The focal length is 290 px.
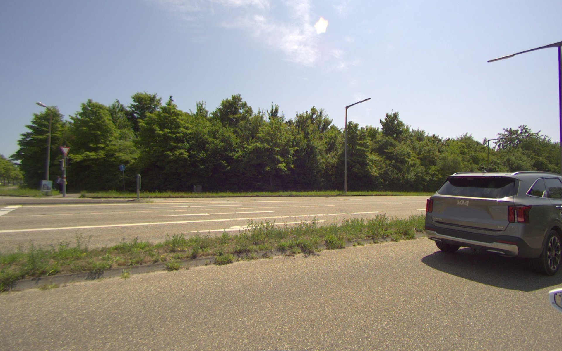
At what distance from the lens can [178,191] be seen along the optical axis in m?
26.0

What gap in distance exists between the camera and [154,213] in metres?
11.0

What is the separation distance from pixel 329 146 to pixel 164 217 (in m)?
29.5

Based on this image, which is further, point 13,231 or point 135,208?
point 135,208

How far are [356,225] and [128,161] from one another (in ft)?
93.8

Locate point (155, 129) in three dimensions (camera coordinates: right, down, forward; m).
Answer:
(-11.97, -4.35, 27.09)

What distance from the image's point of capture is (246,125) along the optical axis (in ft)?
106

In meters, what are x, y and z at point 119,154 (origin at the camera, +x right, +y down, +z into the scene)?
(-17.30, -2.41, 30.50)

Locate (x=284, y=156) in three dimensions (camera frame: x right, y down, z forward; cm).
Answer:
(18, -214, 2990)

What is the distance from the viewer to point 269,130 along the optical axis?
29419 millimetres

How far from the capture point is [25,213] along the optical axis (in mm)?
10293

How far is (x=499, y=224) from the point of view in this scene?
417 centimetres

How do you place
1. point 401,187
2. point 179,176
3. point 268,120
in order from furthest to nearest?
1. point 401,187
2. point 268,120
3. point 179,176

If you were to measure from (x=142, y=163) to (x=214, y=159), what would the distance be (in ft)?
26.0

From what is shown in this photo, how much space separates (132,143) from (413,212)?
35494 mm

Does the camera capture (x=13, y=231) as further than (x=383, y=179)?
No

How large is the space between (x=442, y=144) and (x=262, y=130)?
38921 millimetres

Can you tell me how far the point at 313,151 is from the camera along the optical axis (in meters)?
33.4

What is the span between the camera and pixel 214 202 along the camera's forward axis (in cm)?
1615

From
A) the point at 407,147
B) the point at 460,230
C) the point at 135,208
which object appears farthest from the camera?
the point at 407,147

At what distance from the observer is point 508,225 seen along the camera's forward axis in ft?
13.9

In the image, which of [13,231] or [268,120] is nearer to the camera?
[13,231]

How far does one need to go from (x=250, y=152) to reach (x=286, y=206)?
686 inches
